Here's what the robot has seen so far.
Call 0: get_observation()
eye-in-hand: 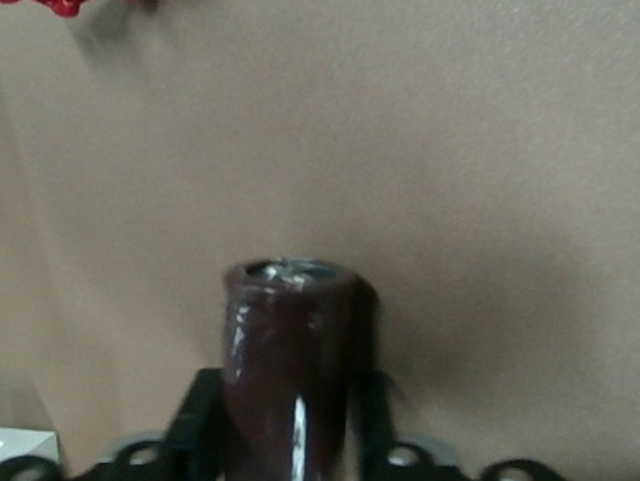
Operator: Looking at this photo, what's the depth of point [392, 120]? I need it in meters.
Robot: 0.148 m
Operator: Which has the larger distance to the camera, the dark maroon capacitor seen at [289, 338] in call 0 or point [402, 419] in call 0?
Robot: Point [402, 419] in call 0
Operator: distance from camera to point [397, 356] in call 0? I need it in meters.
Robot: 0.158 m
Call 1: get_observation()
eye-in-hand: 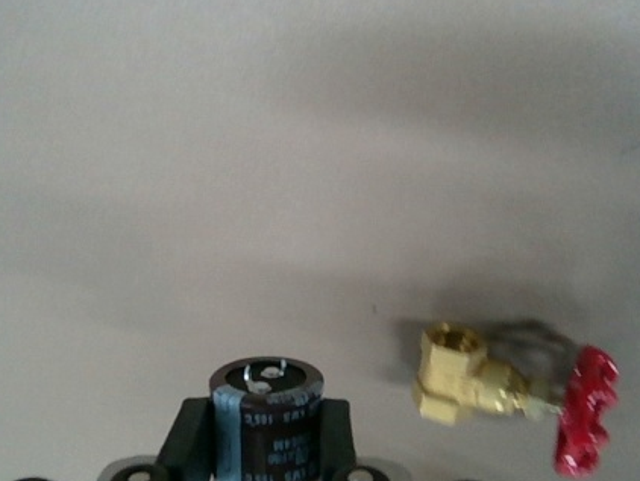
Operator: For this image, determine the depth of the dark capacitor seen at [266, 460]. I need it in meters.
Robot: 0.145 m
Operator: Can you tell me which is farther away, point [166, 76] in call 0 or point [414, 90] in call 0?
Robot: Point [166, 76] in call 0
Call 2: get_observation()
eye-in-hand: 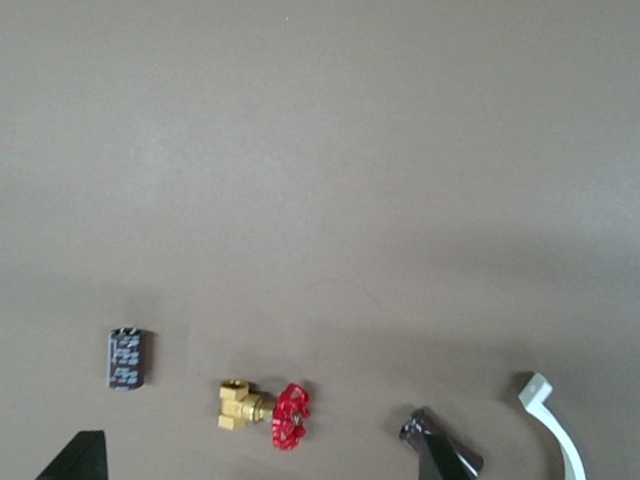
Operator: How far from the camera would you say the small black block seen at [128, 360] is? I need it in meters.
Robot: 0.424 m
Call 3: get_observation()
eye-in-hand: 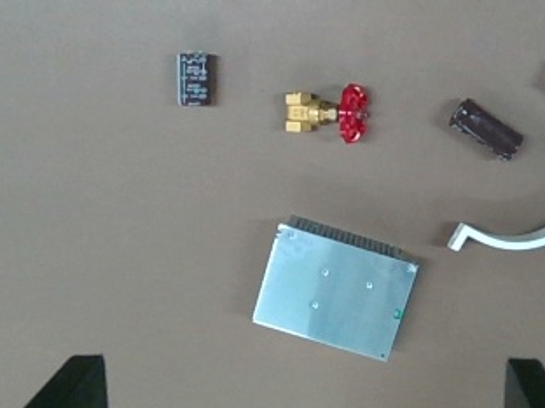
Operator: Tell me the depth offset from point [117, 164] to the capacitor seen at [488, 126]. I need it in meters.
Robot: -0.088 m
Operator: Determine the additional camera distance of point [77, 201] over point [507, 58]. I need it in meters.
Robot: 0.098 m
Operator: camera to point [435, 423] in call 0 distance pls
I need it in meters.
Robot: 0.157 m
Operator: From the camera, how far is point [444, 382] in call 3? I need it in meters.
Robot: 0.666 m
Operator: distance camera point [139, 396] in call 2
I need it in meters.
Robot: 0.452 m
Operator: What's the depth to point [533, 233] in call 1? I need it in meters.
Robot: 0.239 m
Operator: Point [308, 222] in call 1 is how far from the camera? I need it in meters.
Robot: 0.249 m
